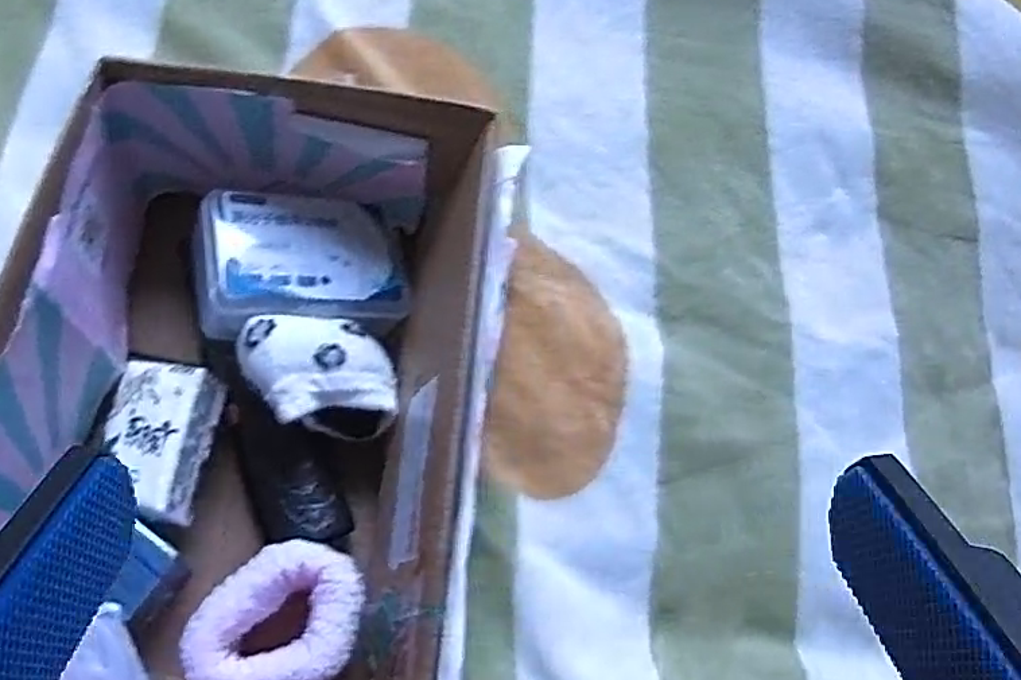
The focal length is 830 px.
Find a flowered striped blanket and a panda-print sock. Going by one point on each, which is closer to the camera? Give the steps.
Flowered striped blanket: pixel (756, 73), depth ≈ 49.4 cm
Panda-print sock: pixel (314, 372), depth ≈ 33.3 cm
Comparison: 33.3 < 49.4
Closer to the camera: panda-print sock
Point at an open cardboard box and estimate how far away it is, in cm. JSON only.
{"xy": [453, 342], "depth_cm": 31.3}
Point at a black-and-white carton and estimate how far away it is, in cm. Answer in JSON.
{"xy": [163, 430], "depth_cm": 32.3}
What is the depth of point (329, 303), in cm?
35.3
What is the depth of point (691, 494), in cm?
39.7
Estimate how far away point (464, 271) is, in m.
0.324
